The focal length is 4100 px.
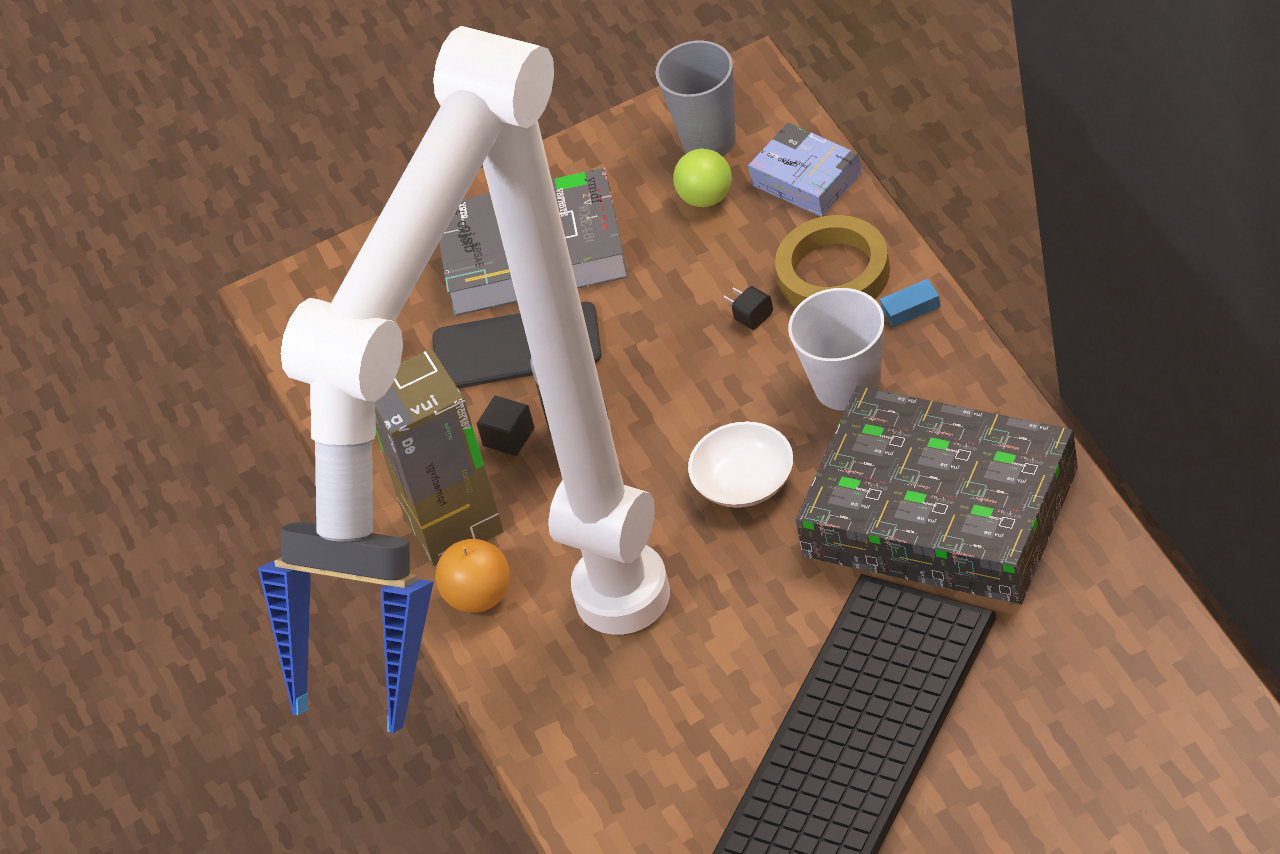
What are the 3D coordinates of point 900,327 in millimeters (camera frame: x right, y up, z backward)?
(245, 94, -3854)

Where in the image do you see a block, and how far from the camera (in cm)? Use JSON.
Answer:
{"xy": [910, 303], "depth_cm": 385.0}

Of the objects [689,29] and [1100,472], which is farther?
[689,29]

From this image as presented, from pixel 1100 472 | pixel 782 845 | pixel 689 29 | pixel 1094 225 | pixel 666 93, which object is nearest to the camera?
pixel 782 845

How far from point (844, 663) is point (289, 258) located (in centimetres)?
77.9

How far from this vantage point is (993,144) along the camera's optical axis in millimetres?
5033

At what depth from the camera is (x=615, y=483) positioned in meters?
3.56

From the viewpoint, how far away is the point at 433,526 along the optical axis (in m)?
3.72

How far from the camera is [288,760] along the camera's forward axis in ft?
15.10

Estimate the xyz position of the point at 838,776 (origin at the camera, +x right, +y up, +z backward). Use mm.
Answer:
(170, -300, -3520)

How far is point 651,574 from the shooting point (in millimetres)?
3669

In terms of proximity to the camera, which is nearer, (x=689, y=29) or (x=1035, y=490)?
(x=1035, y=490)

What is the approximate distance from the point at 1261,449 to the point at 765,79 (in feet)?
2.07

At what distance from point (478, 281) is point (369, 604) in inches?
34.79

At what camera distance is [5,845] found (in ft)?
15.06

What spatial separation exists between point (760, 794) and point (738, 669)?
0.15 meters

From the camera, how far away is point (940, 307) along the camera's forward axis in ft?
12.67

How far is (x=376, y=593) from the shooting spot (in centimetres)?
473.7
